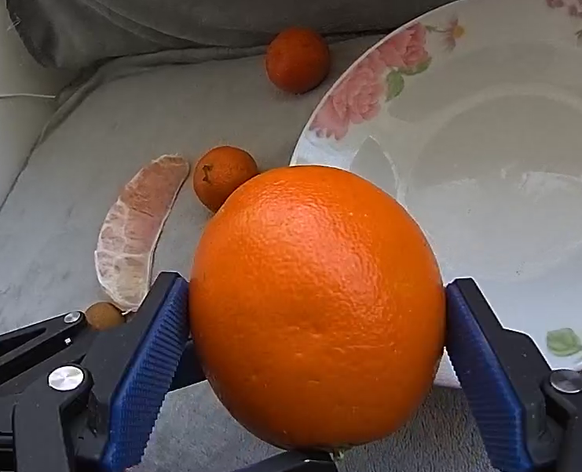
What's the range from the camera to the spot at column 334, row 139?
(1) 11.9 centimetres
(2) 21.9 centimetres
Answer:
(2)
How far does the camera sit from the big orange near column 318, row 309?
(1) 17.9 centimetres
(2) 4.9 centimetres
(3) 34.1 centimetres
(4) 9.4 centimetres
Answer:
(4)
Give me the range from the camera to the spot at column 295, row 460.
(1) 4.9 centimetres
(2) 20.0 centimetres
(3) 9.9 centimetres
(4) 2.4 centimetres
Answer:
(3)
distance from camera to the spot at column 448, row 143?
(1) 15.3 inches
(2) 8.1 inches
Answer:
(2)
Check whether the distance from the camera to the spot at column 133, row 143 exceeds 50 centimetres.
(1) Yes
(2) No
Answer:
(2)
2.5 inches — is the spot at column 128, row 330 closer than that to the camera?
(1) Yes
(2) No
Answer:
(2)
